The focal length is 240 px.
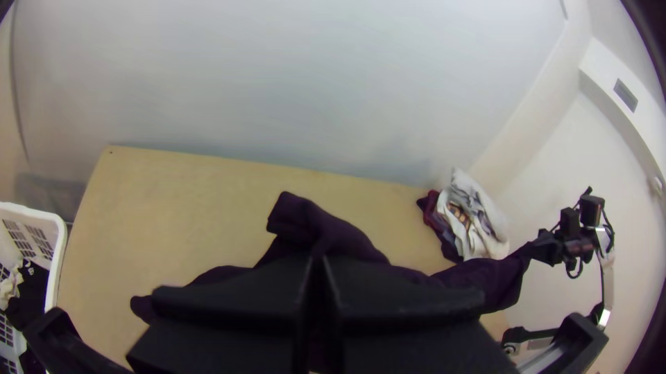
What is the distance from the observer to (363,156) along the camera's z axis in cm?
77.2

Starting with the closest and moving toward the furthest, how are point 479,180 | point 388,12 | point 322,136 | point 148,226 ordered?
point 148,226 → point 388,12 → point 322,136 → point 479,180

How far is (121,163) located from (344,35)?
1.939 feet

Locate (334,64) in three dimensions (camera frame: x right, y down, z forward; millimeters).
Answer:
(42, -298, 505)

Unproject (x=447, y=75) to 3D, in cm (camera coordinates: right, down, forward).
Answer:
(40.6, -36.0, 59.5)

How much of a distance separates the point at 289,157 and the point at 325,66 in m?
0.28

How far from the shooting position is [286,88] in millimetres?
523

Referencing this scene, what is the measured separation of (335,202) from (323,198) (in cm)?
3.5

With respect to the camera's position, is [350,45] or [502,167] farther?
[502,167]

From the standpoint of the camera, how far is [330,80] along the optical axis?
0.54m

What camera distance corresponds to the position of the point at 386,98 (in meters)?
0.62

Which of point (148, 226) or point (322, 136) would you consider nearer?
point (148, 226)

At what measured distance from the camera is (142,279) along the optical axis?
11.88 inches

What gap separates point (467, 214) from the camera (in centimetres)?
64.3

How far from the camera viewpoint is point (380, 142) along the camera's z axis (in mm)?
746

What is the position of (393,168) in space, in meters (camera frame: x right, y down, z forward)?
(0.293, -0.087, 0.871)

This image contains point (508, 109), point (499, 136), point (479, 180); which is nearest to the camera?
point (508, 109)

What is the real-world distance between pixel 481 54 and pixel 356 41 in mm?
462

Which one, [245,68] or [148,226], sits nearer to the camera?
[148,226]

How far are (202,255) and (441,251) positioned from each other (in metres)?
0.69

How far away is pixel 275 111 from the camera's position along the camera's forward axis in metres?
0.56

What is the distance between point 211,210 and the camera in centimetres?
46.0

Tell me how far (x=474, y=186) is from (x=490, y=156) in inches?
22.21
